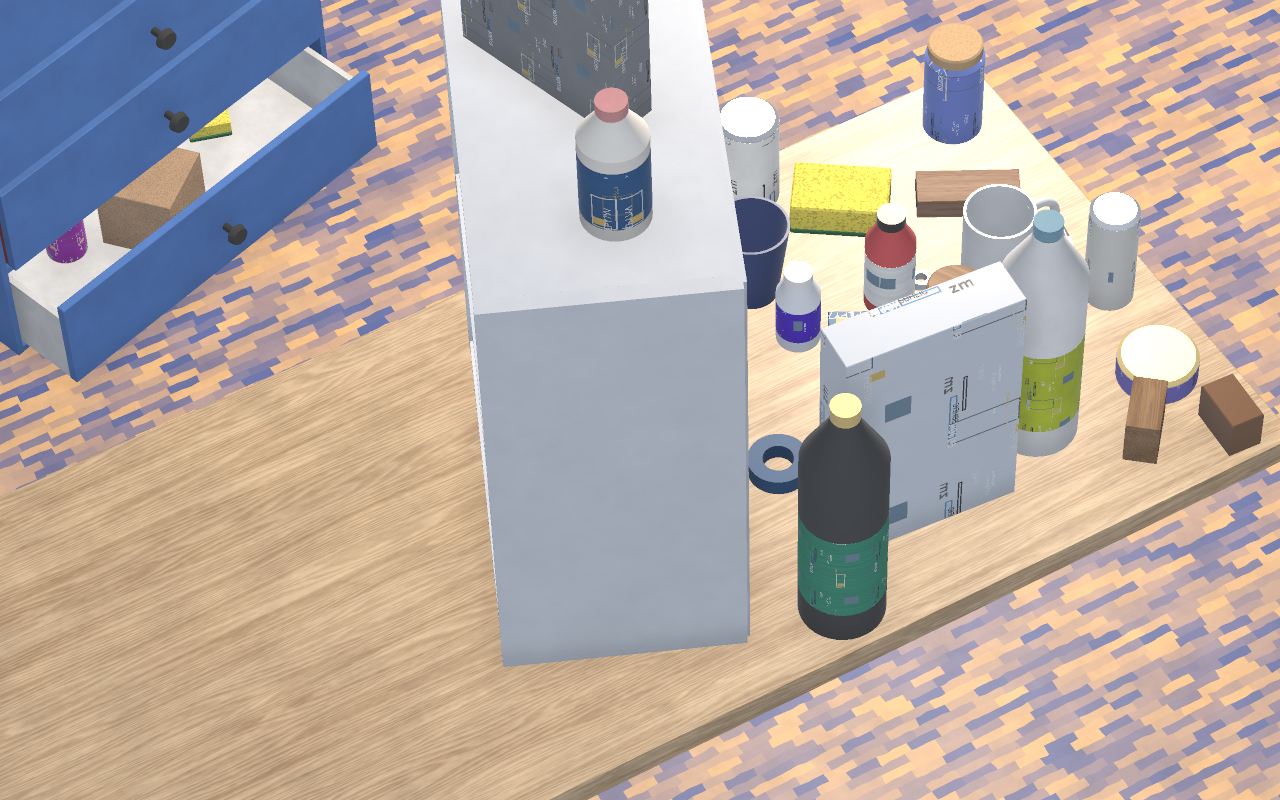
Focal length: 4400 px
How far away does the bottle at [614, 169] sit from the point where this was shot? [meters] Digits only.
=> 3.89
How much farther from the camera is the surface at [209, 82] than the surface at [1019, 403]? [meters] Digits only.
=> 1.19
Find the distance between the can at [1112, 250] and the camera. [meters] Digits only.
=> 4.51
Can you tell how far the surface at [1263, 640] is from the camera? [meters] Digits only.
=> 5.21
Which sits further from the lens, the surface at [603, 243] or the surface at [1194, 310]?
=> surface at [1194, 310]
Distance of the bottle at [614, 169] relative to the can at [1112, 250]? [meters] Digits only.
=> 0.81
